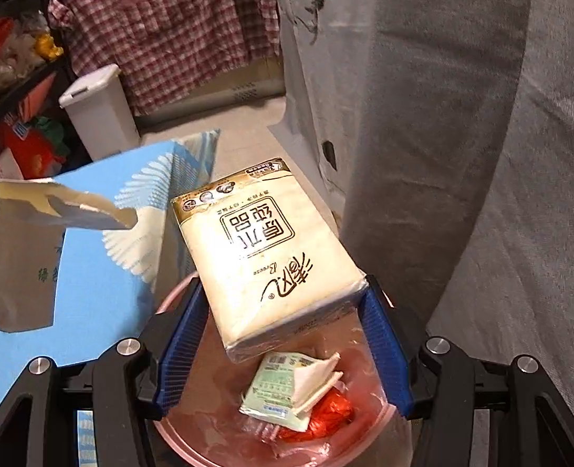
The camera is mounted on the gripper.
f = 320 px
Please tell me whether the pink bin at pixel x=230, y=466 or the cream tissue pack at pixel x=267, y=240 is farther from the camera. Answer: the pink bin
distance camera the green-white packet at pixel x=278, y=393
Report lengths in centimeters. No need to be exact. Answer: 42 cm
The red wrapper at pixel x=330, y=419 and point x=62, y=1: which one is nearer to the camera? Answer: the red wrapper at pixel x=330, y=419
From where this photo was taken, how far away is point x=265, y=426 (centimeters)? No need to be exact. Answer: 40 cm
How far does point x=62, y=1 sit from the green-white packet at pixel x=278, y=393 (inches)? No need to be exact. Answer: 52 in
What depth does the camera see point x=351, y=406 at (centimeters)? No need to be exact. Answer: 40 cm
